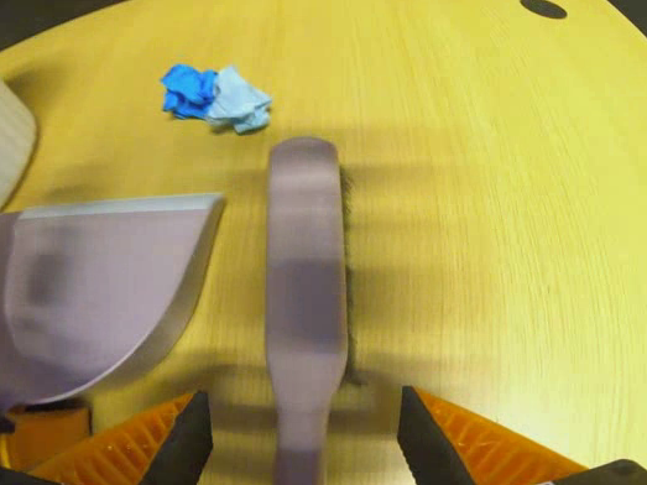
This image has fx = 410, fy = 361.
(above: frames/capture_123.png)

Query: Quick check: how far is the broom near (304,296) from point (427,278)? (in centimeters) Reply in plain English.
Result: 7.7 cm
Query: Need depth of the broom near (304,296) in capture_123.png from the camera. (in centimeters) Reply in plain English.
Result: 15.7 cm or so.
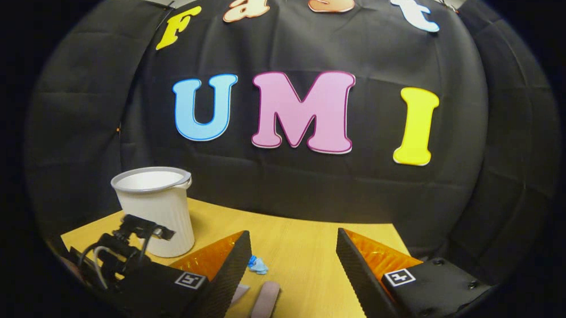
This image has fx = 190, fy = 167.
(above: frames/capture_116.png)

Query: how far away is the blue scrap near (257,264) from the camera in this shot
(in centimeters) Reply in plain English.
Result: I'd estimate 34.9 cm.
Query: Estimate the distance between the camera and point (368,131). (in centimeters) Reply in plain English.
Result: The camera is 52.0 cm from point (368,131).
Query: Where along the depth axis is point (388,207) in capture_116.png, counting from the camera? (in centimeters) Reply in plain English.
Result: Looks like 55.6 cm.
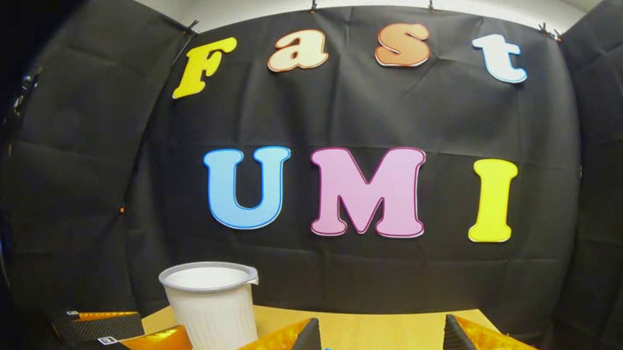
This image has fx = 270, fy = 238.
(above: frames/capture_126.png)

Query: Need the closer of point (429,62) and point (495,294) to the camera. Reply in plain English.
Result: Point (495,294) sits closer.
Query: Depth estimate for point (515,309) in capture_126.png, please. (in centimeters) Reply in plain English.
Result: Estimated at 57.5 cm.
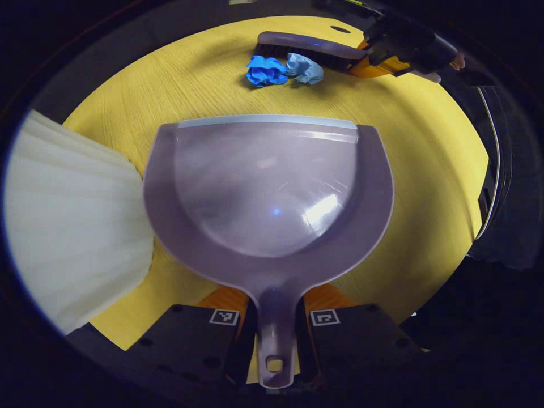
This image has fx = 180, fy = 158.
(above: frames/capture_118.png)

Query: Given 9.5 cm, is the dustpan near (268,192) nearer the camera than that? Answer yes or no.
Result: No.
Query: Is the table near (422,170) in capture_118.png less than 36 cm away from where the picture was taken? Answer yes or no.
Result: Yes.
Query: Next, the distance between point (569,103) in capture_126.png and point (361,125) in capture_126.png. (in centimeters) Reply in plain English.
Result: Best guess: 79.0 cm.
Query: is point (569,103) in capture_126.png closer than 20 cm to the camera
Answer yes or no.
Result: No.
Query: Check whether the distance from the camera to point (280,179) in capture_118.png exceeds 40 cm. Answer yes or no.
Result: No.
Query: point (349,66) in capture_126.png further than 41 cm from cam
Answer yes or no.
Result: Yes.
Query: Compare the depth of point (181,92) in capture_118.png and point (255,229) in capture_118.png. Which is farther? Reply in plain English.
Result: That would be point (181,92) in capture_118.png.
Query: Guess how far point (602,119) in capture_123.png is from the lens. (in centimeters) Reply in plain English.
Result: That's 23.8 cm.
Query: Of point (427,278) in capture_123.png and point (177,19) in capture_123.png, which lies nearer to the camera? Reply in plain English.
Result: Point (427,278) in capture_123.png is nearer.
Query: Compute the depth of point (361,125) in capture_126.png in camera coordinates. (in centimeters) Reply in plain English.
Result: Roughly 77.0 cm.
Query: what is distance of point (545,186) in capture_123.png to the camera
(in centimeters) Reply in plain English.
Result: 21.8 cm from the camera.
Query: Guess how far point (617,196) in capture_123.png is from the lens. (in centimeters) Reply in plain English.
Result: About 21.0 cm.
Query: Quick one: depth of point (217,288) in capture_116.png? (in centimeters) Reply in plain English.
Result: 6.7 cm or so.
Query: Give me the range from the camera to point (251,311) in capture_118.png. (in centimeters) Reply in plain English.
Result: Depth: 8.9 cm.
